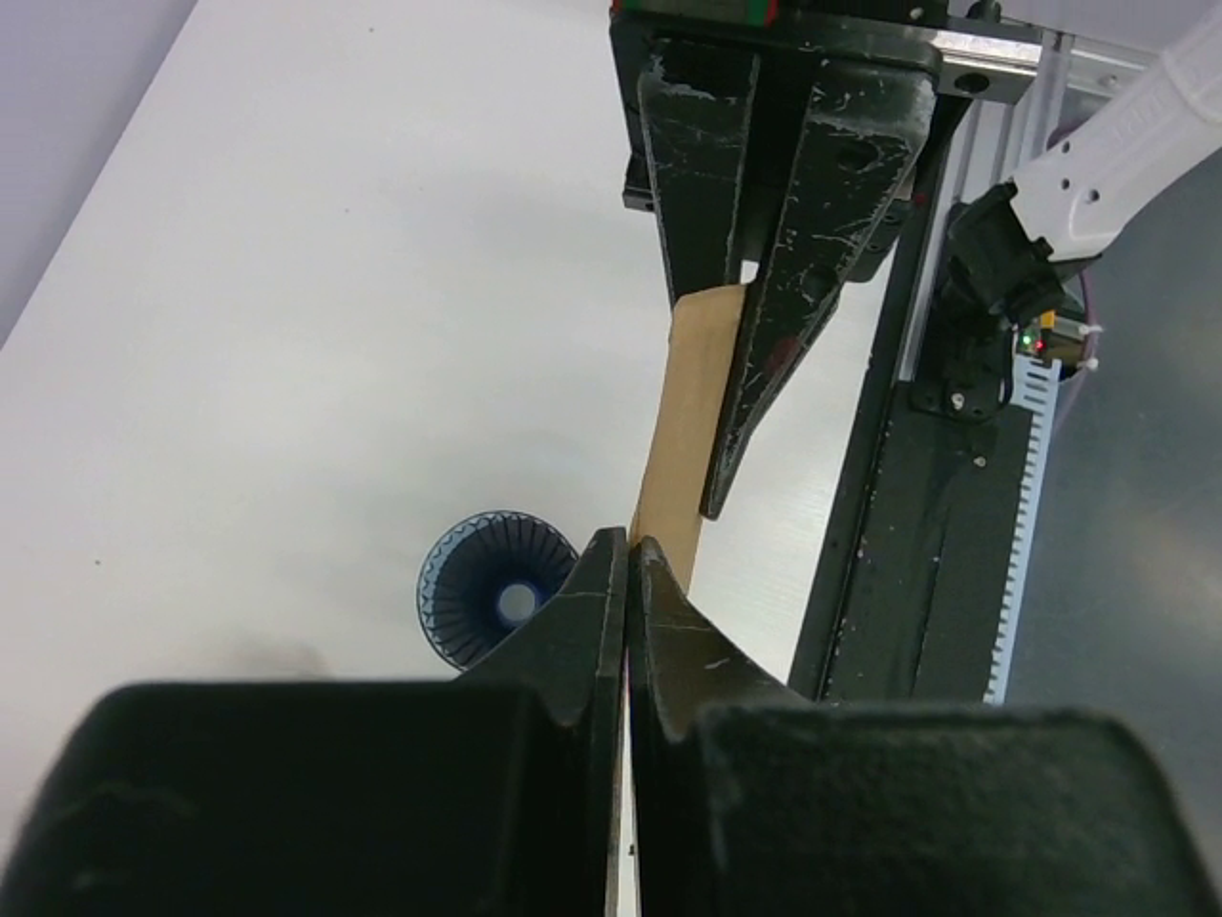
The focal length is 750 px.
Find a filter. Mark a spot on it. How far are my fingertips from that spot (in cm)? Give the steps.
Where the fingertips would meet: at (625, 556), depth: about 14.9 cm
Filter: at (499, 564), depth: about 48.4 cm
Ahead = object depth - fingertip depth = 48.4 - 14.9 = 33.5 cm
Right of the fingertips: about -8.0 cm
Down from the fingertips: about 4.9 cm
Total distance = sqrt(ahead^2 + right^2 + down^2) = sqrt(33.5^2 + (-8.0)^2 + 4.9^2) = 34.8 cm
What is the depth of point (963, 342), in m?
0.610
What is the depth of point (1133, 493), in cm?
59.4
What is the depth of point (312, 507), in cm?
59.3
